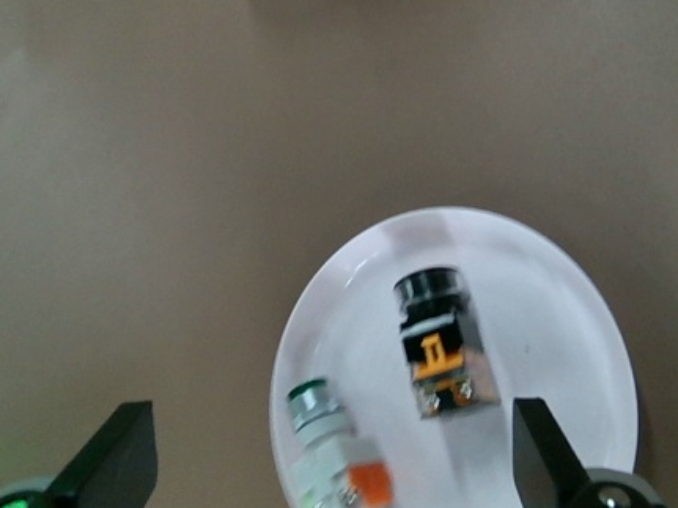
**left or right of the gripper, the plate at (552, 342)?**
Right.

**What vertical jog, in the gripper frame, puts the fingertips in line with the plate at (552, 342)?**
1.0 inches down.

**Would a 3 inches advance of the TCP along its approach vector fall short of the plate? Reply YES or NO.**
YES.

